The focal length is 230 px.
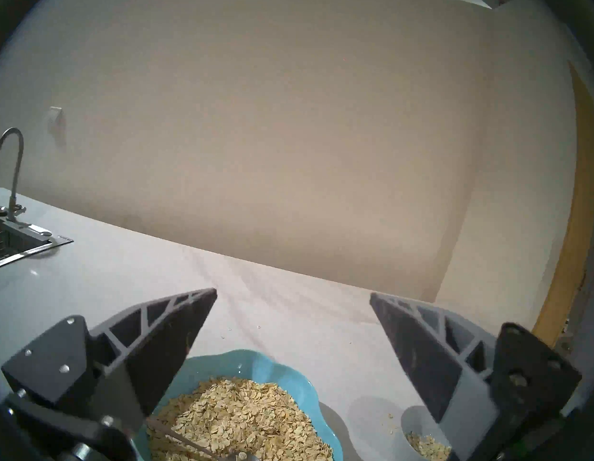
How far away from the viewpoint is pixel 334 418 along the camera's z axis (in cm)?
31.6

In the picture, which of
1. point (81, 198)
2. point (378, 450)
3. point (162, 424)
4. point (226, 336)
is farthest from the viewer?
point (81, 198)

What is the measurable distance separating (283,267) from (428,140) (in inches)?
38.77

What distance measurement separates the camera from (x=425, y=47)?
1032 mm

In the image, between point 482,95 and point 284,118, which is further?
point 482,95

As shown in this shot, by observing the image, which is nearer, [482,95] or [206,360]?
[206,360]

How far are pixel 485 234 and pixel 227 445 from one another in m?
1.418

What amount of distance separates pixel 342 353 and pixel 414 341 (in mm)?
485

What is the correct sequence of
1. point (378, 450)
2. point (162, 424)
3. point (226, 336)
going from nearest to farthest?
point (162, 424) → point (378, 450) → point (226, 336)

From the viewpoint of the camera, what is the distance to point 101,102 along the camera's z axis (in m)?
0.834

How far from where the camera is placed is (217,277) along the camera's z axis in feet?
2.291

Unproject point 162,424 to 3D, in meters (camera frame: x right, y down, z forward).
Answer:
(-0.146, 0.212, 0.208)

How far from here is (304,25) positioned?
3.021 ft

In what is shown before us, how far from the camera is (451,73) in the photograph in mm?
1087

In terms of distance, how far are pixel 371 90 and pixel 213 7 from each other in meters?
0.818

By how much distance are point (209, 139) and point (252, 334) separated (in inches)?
32.58

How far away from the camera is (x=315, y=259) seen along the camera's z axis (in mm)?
1148

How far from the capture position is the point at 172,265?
68.1cm

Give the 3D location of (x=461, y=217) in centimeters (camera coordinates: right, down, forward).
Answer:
(95.6, -7.2, 127.0)

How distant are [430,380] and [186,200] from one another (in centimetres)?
107.7

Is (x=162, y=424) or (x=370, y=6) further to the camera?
(x=370, y=6)

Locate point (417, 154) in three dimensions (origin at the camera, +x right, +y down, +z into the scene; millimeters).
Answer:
(624, -389, 1144)

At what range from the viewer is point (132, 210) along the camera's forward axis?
951 mm
